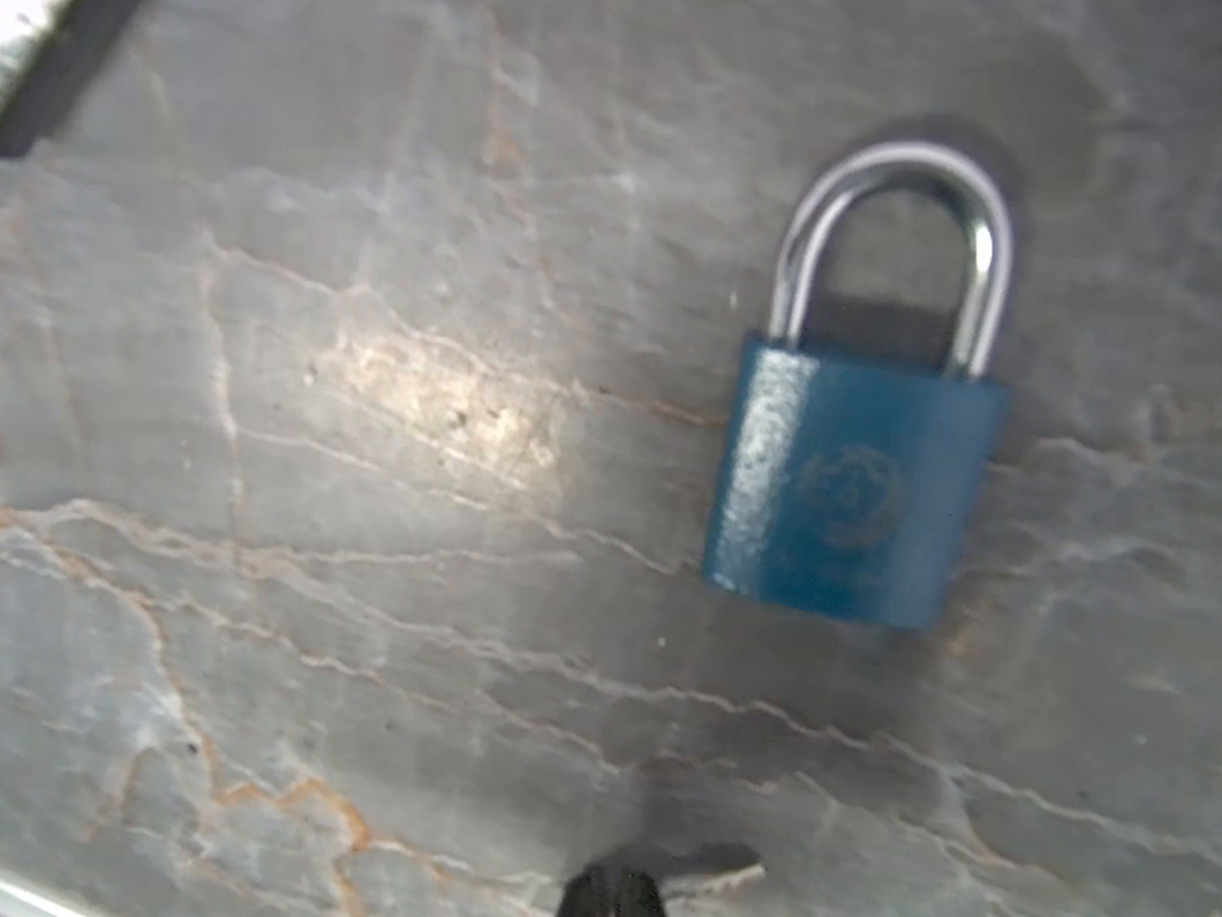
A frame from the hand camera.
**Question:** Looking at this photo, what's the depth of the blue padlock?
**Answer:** 0.073 m

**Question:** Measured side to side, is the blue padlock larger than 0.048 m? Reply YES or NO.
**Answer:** NO

